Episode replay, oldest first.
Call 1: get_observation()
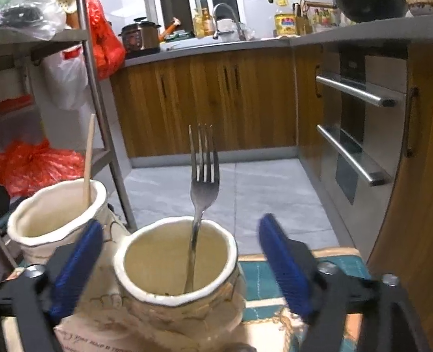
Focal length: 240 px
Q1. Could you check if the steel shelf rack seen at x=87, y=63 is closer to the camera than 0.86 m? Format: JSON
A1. {"value": true}

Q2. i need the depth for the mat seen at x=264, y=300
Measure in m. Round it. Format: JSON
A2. {"value_m": 0.21}

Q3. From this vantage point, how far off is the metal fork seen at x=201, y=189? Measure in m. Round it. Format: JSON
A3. {"value_m": 0.18}

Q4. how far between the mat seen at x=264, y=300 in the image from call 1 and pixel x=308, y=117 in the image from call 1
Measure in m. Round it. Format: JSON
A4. {"value_m": 1.22}

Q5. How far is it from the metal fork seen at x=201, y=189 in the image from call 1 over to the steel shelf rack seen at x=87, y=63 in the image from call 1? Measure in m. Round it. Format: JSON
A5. {"value_m": 0.73}

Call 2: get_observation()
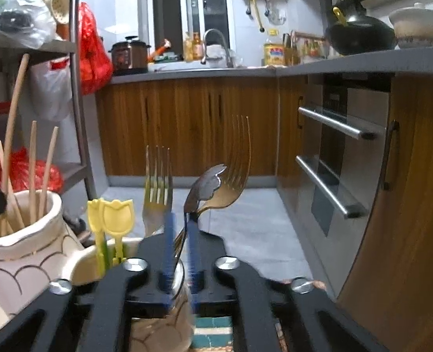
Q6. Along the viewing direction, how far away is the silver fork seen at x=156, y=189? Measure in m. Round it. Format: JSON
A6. {"value_m": 0.18}

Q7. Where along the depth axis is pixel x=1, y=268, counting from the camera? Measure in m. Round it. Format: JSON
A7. {"value_m": 0.10}

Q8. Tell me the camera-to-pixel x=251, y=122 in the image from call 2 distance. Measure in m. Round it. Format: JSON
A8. {"value_m": 1.50}

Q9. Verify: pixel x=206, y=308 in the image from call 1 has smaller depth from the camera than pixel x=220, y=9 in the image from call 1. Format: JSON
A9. {"value": true}

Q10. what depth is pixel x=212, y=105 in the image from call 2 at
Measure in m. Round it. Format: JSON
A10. {"value_m": 1.46}

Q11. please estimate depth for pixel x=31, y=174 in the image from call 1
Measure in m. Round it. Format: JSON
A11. {"value_m": 0.47}

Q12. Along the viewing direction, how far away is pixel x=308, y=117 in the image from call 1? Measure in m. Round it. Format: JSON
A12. {"value_m": 1.26}

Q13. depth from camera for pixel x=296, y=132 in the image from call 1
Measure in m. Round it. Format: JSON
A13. {"value_m": 1.54}

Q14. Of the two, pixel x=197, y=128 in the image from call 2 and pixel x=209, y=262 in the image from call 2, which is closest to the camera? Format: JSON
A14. {"value": "pixel x=209, y=262 in the image from call 2"}

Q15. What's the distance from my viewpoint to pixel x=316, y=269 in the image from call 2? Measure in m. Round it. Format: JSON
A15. {"value_m": 0.85}

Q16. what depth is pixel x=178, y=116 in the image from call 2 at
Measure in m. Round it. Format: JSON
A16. {"value_m": 1.49}

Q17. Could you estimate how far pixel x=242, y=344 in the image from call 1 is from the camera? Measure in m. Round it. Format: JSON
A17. {"value_m": 0.17}

